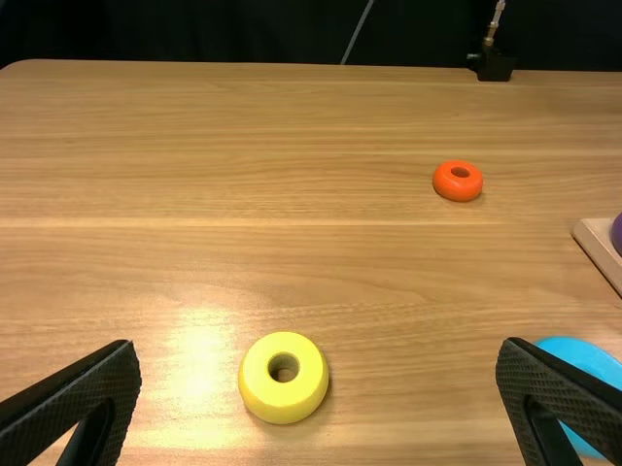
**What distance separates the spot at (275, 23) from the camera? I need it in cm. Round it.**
Seen from the camera, the spot at (275, 23) lies at a depth of 65 centimeters.

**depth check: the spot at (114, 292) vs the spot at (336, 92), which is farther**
Checking the spot at (114, 292) against the spot at (336, 92), the farther from the camera turns out to be the spot at (336, 92).

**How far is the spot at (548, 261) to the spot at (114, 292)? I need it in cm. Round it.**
The 3D distance between the spot at (548, 261) and the spot at (114, 292) comes to 32 centimeters.

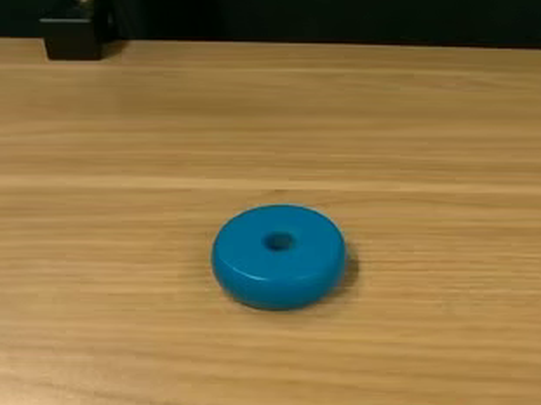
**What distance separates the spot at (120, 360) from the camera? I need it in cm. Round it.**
Seen from the camera, the spot at (120, 360) lies at a depth of 31 centimeters.

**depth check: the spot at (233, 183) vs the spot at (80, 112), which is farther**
Checking the spot at (233, 183) against the spot at (80, 112), the farther from the camera turns out to be the spot at (80, 112).

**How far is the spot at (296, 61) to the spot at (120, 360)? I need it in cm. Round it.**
The 3D distance between the spot at (296, 61) and the spot at (120, 360) comes to 34 centimeters.

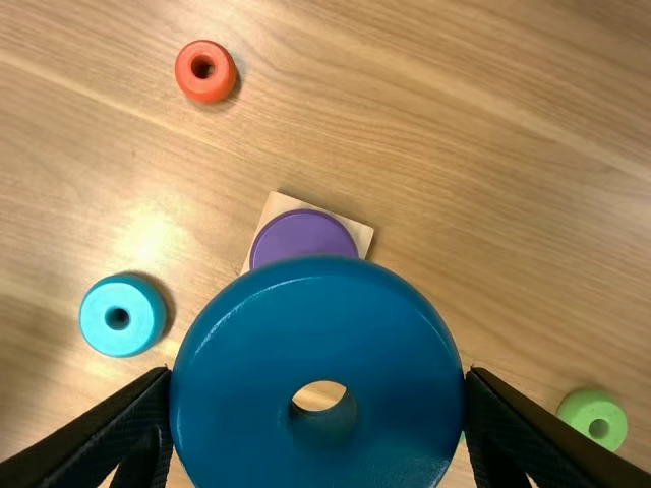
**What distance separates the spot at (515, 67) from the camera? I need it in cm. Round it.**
Seen from the camera, the spot at (515, 67) lies at a depth of 31 centimeters.

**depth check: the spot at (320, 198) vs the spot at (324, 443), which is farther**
Checking the spot at (320, 198) against the spot at (324, 443), the farther from the camera turns out to be the spot at (320, 198).

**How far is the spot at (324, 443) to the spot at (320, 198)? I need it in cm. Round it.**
The 3D distance between the spot at (324, 443) and the spot at (320, 198) comes to 24 centimeters.

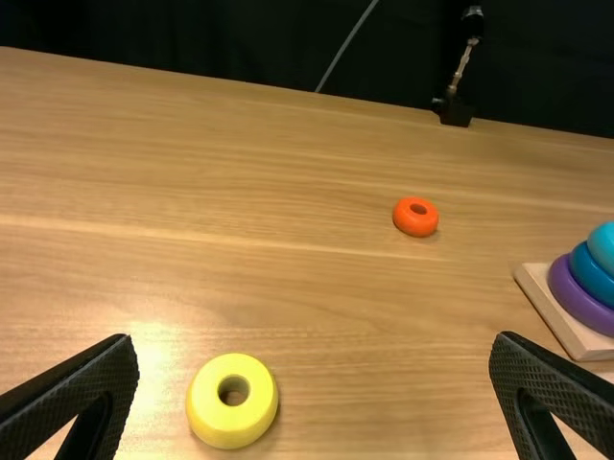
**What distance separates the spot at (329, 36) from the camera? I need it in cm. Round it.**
Seen from the camera, the spot at (329, 36) lies at a depth of 66 centimeters.

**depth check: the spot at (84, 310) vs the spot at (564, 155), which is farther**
Checking the spot at (84, 310) against the spot at (564, 155), the farther from the camera turns out to be the spot at (564, 155).

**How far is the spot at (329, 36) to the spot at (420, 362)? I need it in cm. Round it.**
The 3D distance between the spot at (329, 36) and the spot at (420, 362) comes to 59 centimeters.

